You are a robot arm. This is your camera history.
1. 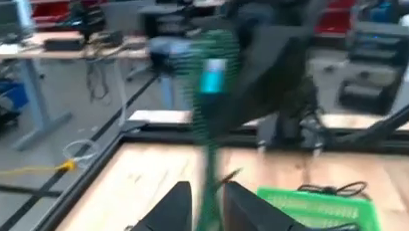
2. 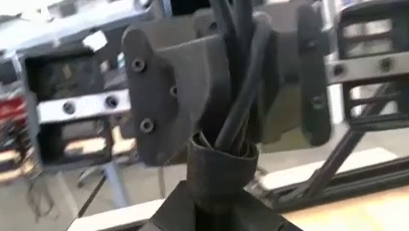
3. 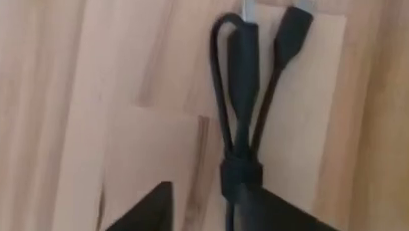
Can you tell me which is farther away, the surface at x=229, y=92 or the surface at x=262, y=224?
The surface at x=229, y=92, it's more distant.
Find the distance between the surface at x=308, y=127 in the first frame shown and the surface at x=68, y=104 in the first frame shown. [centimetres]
roughly 314 centimetres
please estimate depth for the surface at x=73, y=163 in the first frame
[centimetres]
It's roughly 227 centimetres from the lens.
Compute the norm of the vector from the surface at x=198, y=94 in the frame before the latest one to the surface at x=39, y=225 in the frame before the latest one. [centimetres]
About 325 centimetres apart.
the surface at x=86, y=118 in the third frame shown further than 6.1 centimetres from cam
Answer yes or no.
yes
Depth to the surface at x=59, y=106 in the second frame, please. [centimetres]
About 15 centimetres from the camera.
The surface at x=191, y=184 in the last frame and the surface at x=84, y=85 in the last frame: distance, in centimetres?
About 7 centimetres apart.
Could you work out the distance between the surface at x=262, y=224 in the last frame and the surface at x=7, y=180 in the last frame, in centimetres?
Estimated: 12 centimetres.
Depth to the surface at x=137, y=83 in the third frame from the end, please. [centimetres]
Around 373 centimetres.
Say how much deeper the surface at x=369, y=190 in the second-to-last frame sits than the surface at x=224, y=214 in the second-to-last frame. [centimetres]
It's 51 centimetres deeper.
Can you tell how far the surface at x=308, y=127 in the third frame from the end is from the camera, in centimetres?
About 67 centimetres from the camera.
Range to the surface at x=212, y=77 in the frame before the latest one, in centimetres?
Roughly 9 centimetres from the viewpoint.
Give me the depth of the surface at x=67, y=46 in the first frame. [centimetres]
That's 202 centimetres.
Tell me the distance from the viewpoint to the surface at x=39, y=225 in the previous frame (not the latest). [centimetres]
278 centimetres.
